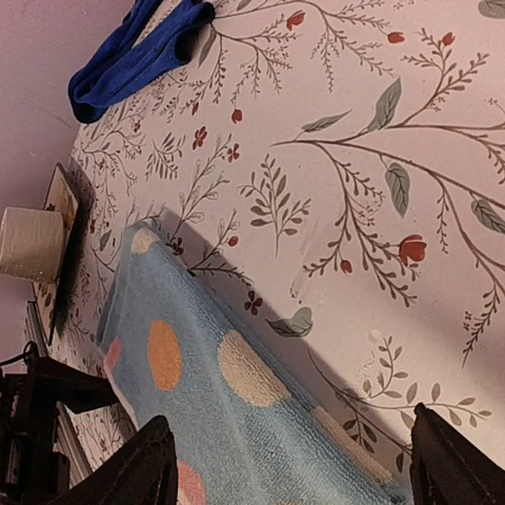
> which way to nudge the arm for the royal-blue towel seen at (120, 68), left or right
left
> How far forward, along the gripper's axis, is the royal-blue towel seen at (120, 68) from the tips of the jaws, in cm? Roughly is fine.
35 cm
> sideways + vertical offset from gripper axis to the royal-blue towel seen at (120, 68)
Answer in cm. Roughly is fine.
left by 20 cm, up by 13 cm
